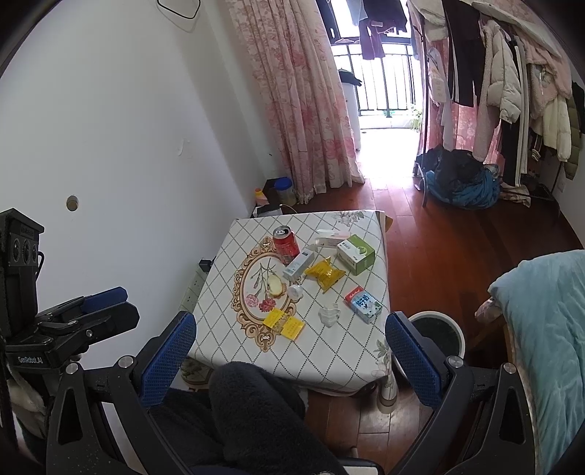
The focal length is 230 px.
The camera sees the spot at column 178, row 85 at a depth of 76.8 cm.
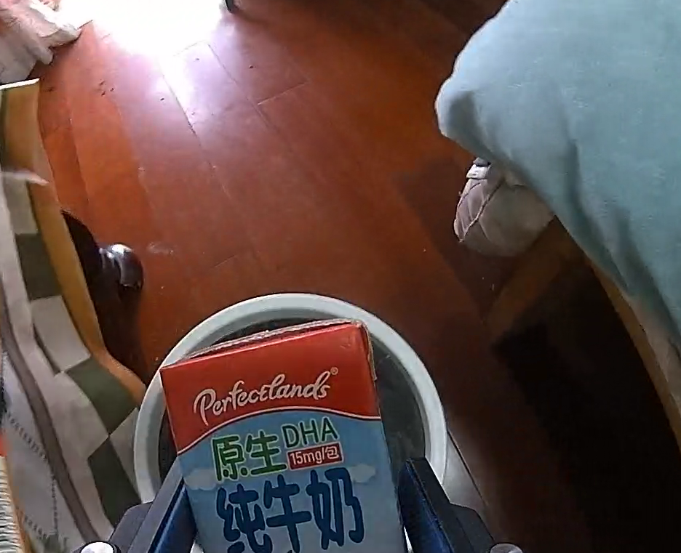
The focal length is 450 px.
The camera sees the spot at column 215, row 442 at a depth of 9.1 cm.
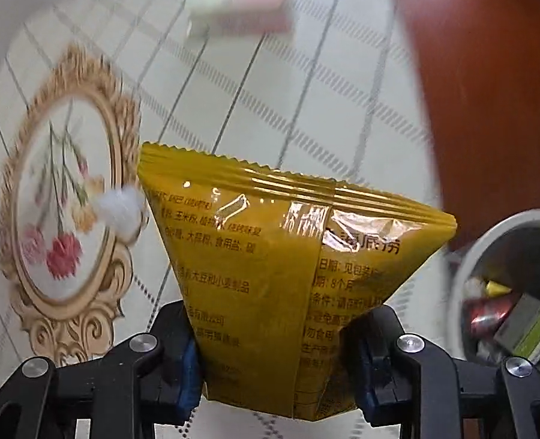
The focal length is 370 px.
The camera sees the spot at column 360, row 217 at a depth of 7.9 cm.
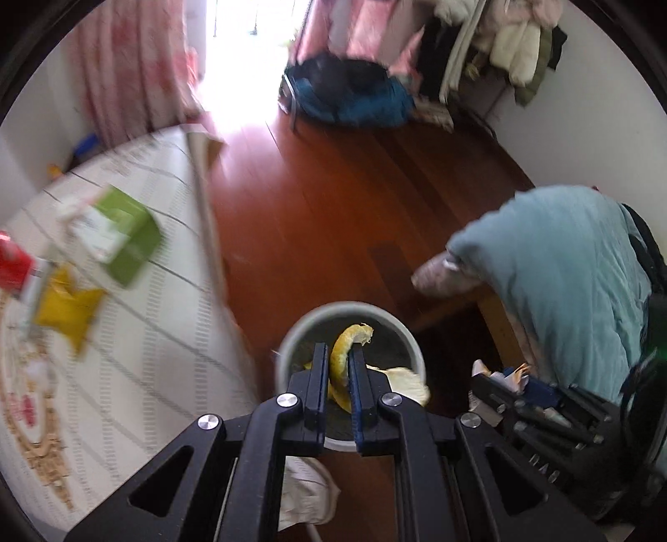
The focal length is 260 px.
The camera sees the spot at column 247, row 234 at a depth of 74.8 cm.
